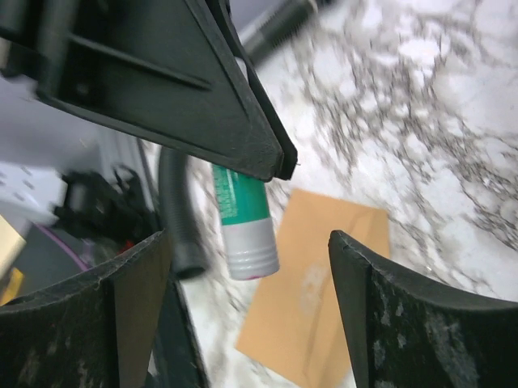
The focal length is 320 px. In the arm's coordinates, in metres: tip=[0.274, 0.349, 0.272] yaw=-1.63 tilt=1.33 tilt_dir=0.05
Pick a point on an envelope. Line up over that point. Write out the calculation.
Envelope: at (292, 331)
Where the gripper would land: (350, 297)
Error right in the picture ≈ -0.072 m
Error up in the picture ≈ -0.033 m
Picture right, in the arm's axes = (cos(yaw), sin(yaw)) = (cos(-1.63), sin(-1.63)) = (-0.059, -0.998)
Picture up, in the arm's axes = (-sin(yaw), cos(yaw)) = (0.998, -0.059)
Move = error right · picture right + error up · picture up = -0.072 · (-0.059, -0.998) + (-0.033) · (0.998, -0.059) = (-0.029, 0.074) m
Goal = tip + move = (0.274, 0.349) + (-0.029, 0.074) = (0.245, 0.423) m
Length of the move = √((-0.029)² + 0.074²) = 0.079 m
Lined up to begin with (within 0.02 m)? 0.079 ≥ 0.02, so no
